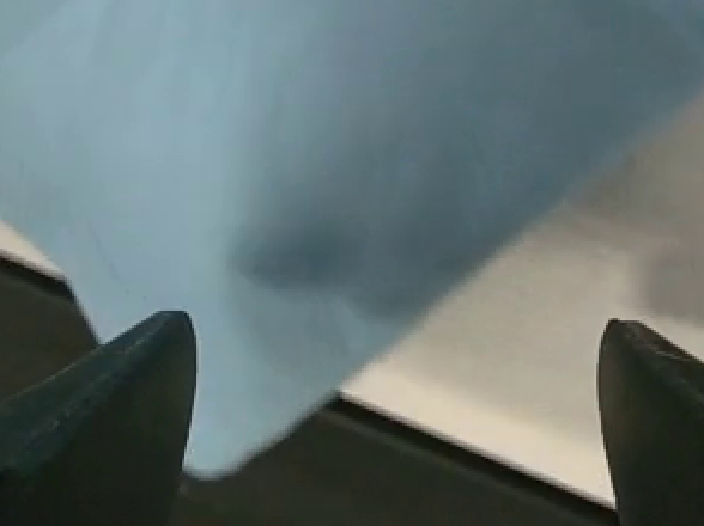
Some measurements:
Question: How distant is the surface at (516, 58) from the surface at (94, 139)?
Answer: Best guess: 8.6 centimetres.

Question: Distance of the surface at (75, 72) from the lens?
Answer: The camera is 16.9 centimetres from the surface at (75, 72).

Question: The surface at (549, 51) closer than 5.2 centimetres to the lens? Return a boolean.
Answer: False

